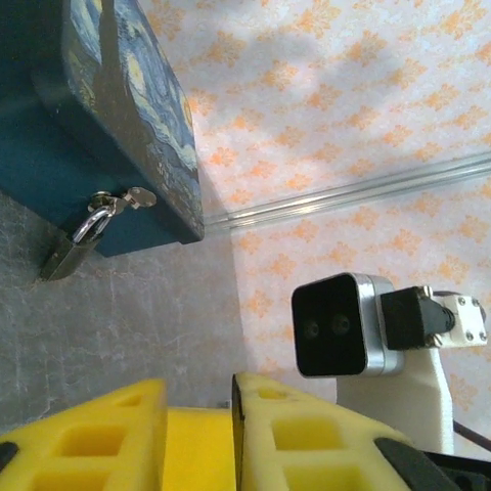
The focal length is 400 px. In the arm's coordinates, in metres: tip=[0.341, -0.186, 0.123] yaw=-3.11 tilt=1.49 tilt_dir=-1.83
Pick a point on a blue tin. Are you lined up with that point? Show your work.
Blue tin: pixel (0, 123)
Spot straight below the gripper: left of the image
Gap right in the image ~ -0.040 m, ignoring height (the point only appears right of the landing spot because of the viewpoint)
Gap up in the image ~ 0.104 m
Image right, in the arm's axes = (cos(yaw), sin(yaw)) = (cos(-3.11), sin(-3.11)) = (-1.000, -0.032)
Image up, in the arm's axes = (-sin(yaw), cos(yaw)) = (0.032, -1.000)
Move = gap right * image right + gap up * image up = -0.040 * (-1.000, -0.032) + 0.104 * (0.032, -1.000) = (0.043, -0.103) m
Goal = tip + move = (0.341, -0.186) + (0.043, -0.103) = (0.384, -0.289) m
Distance to move = sqrt(0.043**2 + (-0.103)**2) = 0.112 m
Lined up (within 0.02 m)? 0.112 >= 0.02, so no
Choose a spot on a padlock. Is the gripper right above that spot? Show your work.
Padlock: pixel (72, 251)
Spot straight below the gripper: left of the image
Gap right in the image ~ 0.034 m
Gap up in the image ~ 0.109 m
Image right, in the arm's axes = (cos(yaw), sin(yaw)) = (cos(-3.11), sin(-3.11)) = (-1.000, -0.032)
Image up, in the arm's axes = (-sin(yaw), cos(yaw)) = (0.032, -1.000)
Move = gap right * image right + gap up * image up = 0.034 * (-1.000, -0.032) + 0.109 * (0.032, -1.000) = (-0.031, -0.110) m
Goal = tip + move = (0.341, -0.186) + (-0.031, -0.110) = (0.310, -0.296) m
Distance to move = sqrt((-0.031)**2 + (-0.110)**2) = 0.114 m
Lined up (within 0.02 m)? 0.114 >= 0.02, so no
